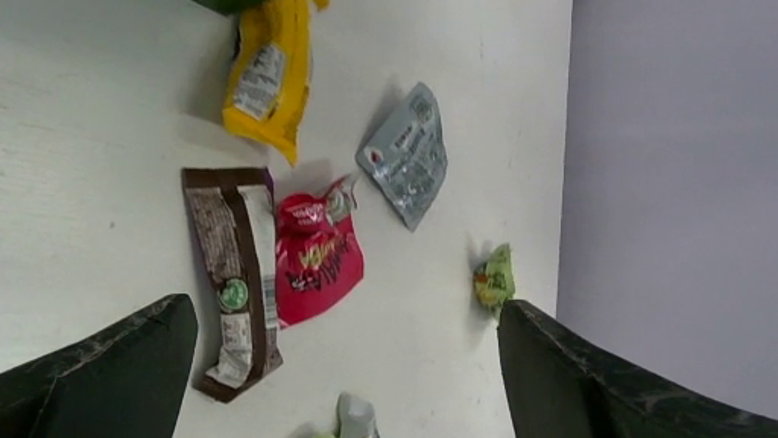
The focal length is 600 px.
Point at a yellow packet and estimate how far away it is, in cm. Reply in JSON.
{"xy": [266, 95], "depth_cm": 32.4}
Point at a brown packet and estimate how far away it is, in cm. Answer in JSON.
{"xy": [230, 201], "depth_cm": 33.8}
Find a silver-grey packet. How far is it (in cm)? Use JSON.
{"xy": [404, 158], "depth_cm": 46.4}
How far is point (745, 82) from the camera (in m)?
0.761
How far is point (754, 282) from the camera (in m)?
0.742
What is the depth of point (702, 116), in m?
0.786
